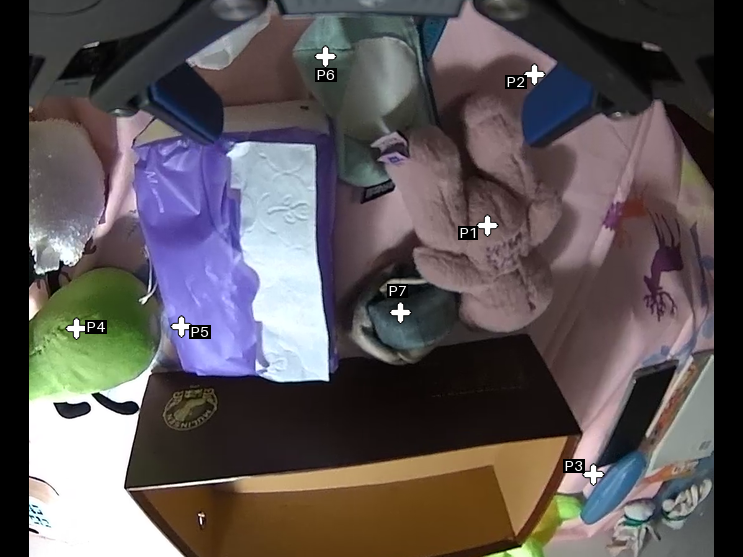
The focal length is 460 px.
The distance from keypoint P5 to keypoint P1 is 0.187 m.
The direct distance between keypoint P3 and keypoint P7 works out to 0.482 m.
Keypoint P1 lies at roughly 0.260 m from the camera.
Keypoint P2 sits 0.252 m from the camera.
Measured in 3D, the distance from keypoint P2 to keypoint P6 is 0.134 m.
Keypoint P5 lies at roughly 0.252 m from the camera.
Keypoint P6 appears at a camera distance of 0.202 m.
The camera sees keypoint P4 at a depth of 0.238 m.
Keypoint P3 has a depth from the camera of 0.562 m.
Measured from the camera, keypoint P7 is 0.285 m away.
